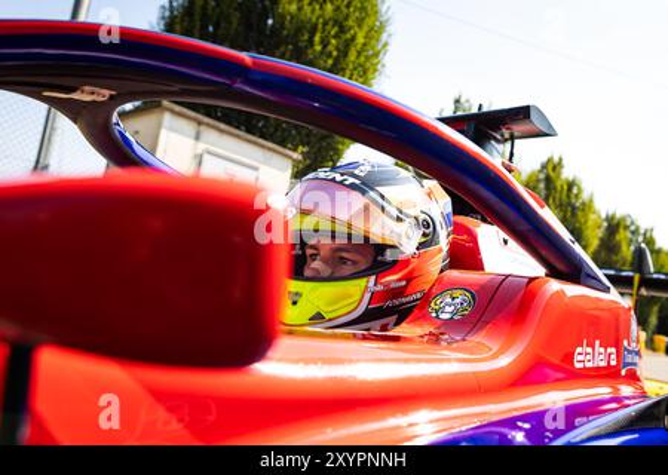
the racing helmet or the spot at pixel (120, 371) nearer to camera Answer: spot at pixel (120, 371)
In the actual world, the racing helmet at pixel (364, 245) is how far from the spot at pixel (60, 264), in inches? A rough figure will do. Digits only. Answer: 21
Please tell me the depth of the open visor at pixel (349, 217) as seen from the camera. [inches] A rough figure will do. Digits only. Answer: 52
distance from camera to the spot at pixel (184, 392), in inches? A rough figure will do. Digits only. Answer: 40
